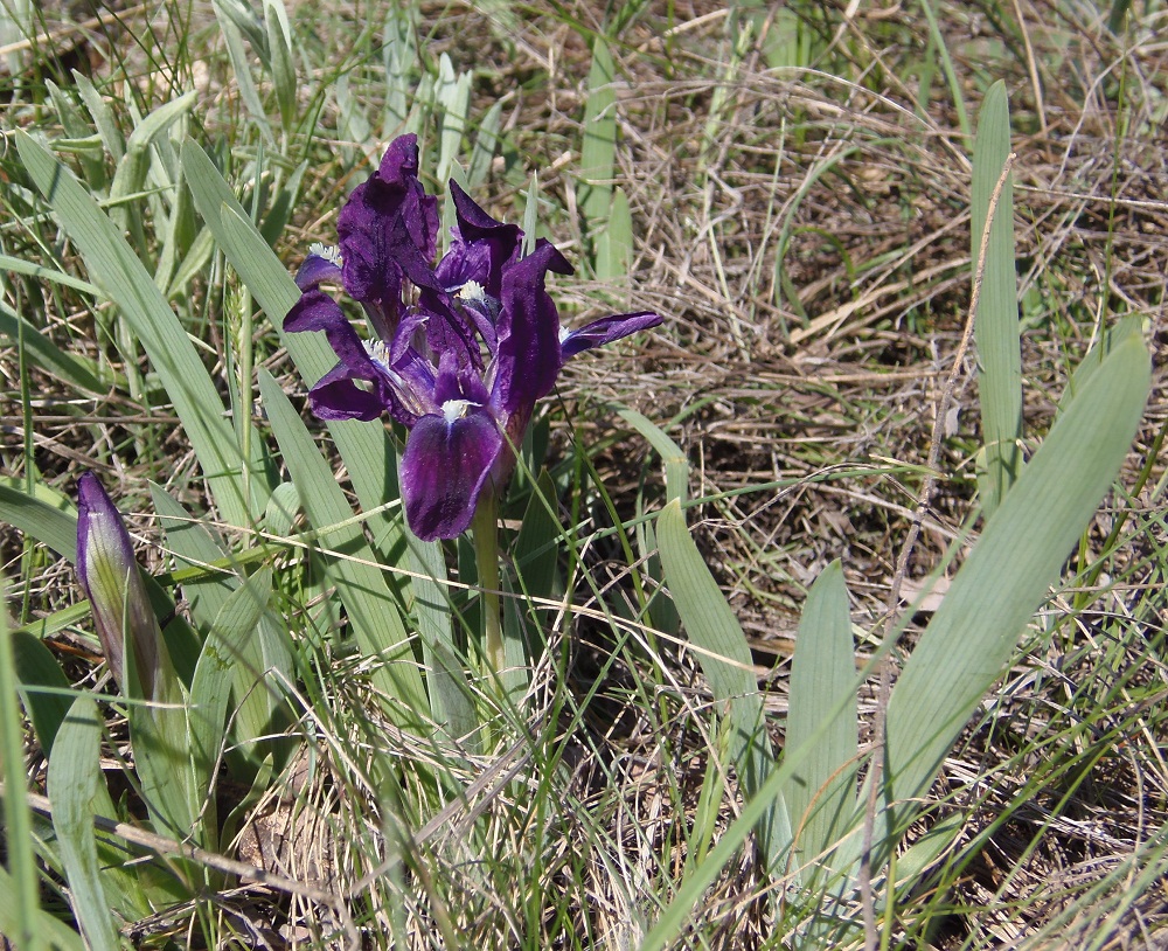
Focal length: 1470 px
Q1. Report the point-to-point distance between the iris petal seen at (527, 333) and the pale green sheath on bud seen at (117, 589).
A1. About 4 inches

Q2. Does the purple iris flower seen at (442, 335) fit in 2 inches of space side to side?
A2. No

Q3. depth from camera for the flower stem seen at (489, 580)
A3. About 12 inches

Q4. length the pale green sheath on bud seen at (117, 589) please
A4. About 2 inches

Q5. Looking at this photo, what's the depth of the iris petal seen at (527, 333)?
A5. About 11 inches

